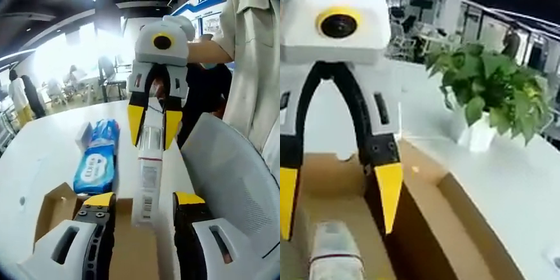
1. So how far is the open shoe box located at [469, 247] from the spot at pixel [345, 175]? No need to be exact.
The real-world distance between the open shoe box located at [469, 247] and the spot at pixel [345, 175] is approximately 24cm.
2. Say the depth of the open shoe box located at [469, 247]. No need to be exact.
Seen from the camera, the open shoe box located at [469, 247] lies at a depth of 43cm.
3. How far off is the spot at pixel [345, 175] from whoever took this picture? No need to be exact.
Seen from the camera, the spot at pixel [345, 175] lies at a depth of 44cm.
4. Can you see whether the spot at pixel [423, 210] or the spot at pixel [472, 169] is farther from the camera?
Checking the spot at pixel [423, 210] against the spot at pixel [472, 169], the farther from the camera turns out to be the spot at pixel [472, 169].
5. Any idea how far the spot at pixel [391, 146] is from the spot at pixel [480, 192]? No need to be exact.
The distance of the spot at pixel [391, 146] from the spot at pixel [480, 192] is about 47cm.
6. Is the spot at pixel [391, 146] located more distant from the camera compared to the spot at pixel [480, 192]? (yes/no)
no
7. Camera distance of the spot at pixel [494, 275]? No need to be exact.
Relative to the camera, the spot at pixel [494, 275] sits at a depth of 39cm.
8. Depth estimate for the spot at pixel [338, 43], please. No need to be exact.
From where the picture was taken, the spot at pixel [338, 43] is about 16cm away.
